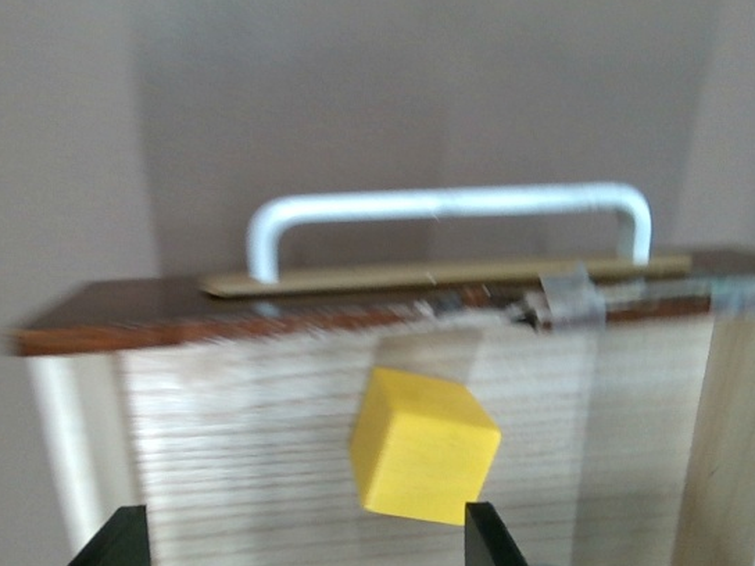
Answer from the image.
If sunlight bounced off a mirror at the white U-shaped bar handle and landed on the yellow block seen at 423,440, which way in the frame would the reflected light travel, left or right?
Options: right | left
right
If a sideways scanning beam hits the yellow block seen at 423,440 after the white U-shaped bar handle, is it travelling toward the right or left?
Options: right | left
right
